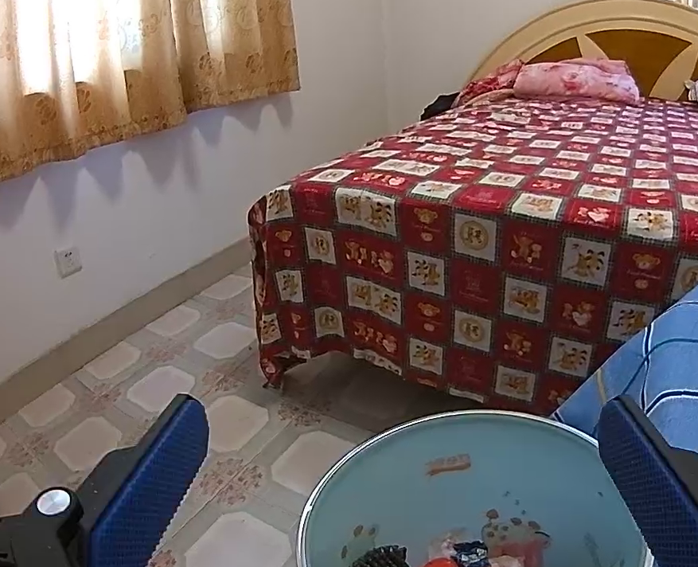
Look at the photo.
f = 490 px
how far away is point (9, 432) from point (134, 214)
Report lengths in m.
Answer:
0.87
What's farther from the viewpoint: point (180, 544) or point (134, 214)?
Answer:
point (134, 214)
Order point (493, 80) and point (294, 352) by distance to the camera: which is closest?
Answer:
point (294, 352)
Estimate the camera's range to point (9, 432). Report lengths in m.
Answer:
1.21
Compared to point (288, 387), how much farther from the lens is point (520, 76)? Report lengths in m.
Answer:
0.67
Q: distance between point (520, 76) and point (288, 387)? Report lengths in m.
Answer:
1.71
